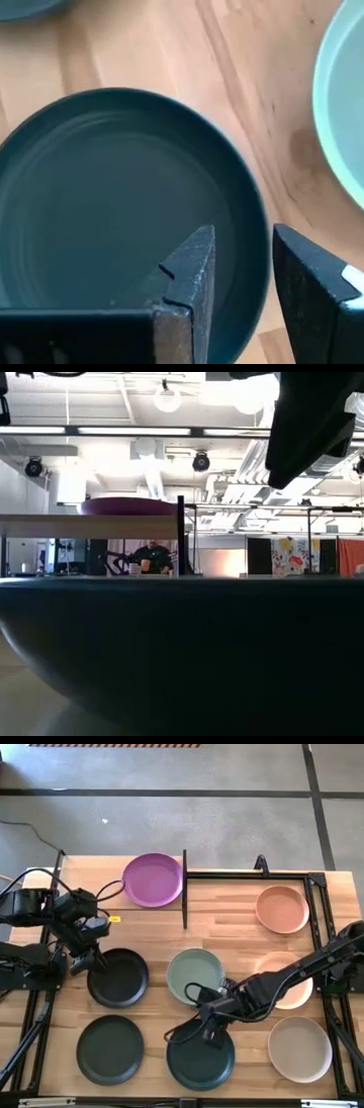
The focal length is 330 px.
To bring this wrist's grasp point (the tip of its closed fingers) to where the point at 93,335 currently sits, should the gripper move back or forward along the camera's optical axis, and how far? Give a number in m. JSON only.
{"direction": "back", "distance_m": 0.072}

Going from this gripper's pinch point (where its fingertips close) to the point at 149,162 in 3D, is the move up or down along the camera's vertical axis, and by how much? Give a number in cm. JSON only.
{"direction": "up", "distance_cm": 3.2}

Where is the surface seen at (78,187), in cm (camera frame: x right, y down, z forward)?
(-7.3, 0.4, 24.0)

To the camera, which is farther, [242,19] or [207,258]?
[242,19]

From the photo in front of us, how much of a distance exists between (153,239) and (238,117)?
101 millimetres

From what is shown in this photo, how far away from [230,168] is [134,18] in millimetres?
138

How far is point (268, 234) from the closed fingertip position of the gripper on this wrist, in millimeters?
83

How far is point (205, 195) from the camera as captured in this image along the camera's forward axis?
0.708 ft

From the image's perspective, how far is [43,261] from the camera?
24.1 centimetres

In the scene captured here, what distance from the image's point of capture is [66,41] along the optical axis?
0.26 metres

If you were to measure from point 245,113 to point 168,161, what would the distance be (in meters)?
0.06

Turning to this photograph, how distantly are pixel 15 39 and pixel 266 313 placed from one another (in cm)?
27.7

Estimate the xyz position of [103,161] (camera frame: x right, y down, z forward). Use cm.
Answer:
(-5.4, -1.4, 23.6)

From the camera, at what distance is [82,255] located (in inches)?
9.36

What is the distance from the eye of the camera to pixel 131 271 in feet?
0.75

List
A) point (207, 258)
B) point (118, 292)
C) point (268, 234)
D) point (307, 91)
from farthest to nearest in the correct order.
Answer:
point (118, 292)
point (307, 91)
point (268, 234)
point (207, 258)

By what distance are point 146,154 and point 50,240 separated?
0.306 feet

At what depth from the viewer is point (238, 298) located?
0.20m

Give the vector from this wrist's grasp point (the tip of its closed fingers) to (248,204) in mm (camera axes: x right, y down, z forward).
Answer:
(19, -5, 86)

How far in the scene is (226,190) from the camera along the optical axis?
20.6cm

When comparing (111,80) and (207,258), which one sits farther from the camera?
(111,80)

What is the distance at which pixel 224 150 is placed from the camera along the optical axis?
193mm

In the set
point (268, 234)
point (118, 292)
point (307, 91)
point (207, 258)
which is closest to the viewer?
point (207, 258)

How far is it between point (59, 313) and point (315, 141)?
0.653ft

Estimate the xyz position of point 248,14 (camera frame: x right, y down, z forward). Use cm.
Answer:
(4.6, -11.5, 22.1)

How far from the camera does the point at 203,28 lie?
22.9 centimetres
